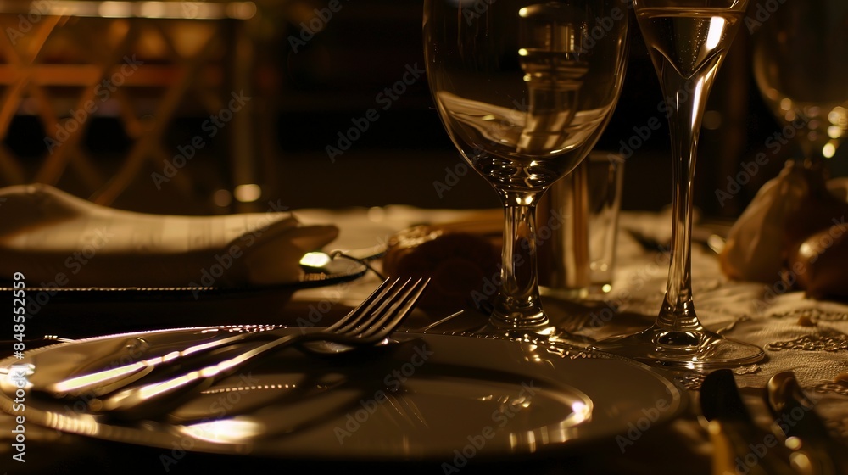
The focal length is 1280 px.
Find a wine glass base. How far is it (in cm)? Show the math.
Pixel: (682, 349)
Endpoints: (594, 344), (763, 354)
Size in the image = √((763 - 594)² + (354 - 344)²) = 169 px
Physical size ≈ 6.9 cm
Depth = focal length × physical size / size in the image = 1280 × 6.9 / 169 = 52.3 cm
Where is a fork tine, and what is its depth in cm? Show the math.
Pixel: (379, 309)
Endpoints: (349, 335), (411, 279)
Size in the image = √((411 - 349)² + (335 - 279)²) = 84 px
Physical size ≈ 3.2 cm
Depth = focal length × physical size / size in the image = 1280 × 3.2 / 84 = 48.8 cm
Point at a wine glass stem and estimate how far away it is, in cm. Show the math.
Pixel: (682, 192)
Endpoints: (677, 330), (689, 78)
Size in the image = √((689 - 677)² + (330 - 78)²) = 252 px
Physical size ≈ 10.6 cm
Depth = focal length × physical size / size in the image = 1280 × 10.6 / 252 = 53.8 cm
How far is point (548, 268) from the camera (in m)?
0.68
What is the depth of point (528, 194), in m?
0.55
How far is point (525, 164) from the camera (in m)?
0.54
